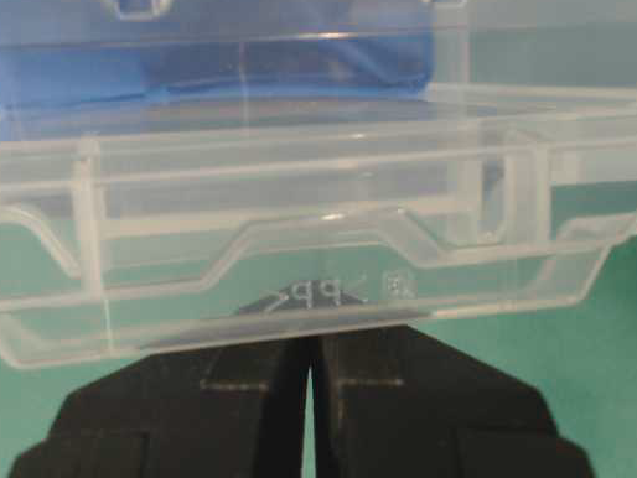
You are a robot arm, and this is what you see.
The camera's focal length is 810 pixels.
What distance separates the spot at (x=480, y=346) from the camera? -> 34.4 centimeters.
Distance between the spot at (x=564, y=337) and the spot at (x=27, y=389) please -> 22.5 centimeters.
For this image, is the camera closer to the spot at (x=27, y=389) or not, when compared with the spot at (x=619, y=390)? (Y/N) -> Y.
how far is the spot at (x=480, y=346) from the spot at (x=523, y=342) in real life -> 2.0 centimeters.
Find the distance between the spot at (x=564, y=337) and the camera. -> 35.3 centimeters.
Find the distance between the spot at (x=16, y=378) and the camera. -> 30.8 centimeters.
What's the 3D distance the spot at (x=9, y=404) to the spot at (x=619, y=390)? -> 25.9 centimeters.
